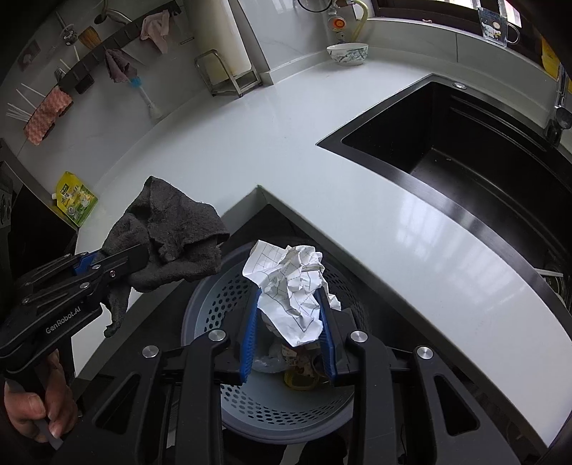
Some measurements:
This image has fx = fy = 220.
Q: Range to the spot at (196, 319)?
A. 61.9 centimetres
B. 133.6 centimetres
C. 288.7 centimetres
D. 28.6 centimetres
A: D
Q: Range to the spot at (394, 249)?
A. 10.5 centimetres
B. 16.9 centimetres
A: B
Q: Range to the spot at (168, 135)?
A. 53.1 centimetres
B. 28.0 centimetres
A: A
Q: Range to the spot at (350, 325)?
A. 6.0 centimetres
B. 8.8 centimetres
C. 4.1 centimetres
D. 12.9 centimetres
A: B
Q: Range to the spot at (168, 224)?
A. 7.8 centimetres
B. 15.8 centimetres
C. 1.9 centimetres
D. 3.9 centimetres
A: B
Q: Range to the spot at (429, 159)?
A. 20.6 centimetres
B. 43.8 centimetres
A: B
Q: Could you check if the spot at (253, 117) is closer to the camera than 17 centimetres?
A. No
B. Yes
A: A
